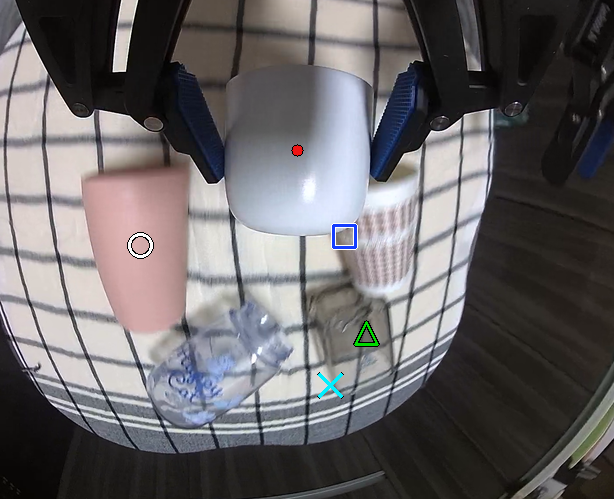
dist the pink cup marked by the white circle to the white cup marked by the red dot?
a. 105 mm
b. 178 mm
a
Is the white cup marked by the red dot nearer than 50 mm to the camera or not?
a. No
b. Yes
a
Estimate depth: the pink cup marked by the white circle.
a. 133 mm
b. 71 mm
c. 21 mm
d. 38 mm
a
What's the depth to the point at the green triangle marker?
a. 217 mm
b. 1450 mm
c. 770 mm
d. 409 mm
a
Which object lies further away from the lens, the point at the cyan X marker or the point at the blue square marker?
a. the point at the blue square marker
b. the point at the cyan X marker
b
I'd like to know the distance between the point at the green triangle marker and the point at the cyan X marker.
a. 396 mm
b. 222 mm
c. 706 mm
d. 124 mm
d
